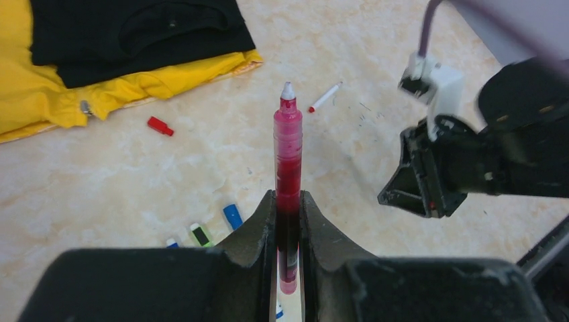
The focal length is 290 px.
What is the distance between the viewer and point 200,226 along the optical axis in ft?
1.17

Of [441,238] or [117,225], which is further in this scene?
[441,238]

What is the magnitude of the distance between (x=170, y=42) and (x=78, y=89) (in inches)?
5.14

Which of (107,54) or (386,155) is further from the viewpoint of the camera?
(386,155)

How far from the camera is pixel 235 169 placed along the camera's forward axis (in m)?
0.39

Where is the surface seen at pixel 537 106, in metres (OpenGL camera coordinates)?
(0.153, 0.033, -0.176)

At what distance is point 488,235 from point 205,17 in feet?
1.79

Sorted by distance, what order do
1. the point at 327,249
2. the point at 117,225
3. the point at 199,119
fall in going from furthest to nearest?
the point at 199,119, the point at 117,225, the point at 327,249

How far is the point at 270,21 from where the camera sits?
0.50m

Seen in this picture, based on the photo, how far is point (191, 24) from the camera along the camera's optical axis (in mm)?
408

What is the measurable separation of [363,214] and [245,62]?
288 mm

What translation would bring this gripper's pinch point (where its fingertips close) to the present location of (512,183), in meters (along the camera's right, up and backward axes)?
(0.186, 0.001, -0.089)

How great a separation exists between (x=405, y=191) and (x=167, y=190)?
0.29 metres

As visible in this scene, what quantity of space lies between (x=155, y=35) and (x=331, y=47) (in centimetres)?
28.7

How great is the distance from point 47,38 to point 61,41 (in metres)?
0.02

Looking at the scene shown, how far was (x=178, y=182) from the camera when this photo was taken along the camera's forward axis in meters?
0.37

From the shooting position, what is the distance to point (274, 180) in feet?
1.32

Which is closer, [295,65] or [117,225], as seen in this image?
[117,225]

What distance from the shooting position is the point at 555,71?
0.18 m

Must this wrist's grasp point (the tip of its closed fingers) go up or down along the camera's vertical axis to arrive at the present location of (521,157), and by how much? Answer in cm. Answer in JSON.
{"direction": "up", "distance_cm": 2.2}

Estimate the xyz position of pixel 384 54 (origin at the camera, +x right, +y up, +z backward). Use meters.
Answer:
(0.179, 0.201, -0.542)

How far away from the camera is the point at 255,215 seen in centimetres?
11.1

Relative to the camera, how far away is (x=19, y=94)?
1.092 ft

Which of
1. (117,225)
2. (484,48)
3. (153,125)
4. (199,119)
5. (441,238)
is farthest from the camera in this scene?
(484,48)

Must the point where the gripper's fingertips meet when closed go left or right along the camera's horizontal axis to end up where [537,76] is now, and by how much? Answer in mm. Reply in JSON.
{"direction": "right", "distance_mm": 160}

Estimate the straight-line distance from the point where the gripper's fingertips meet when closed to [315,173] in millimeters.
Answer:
274

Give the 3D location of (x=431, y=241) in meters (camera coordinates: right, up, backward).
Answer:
(0.210, -0.120, -0.427)
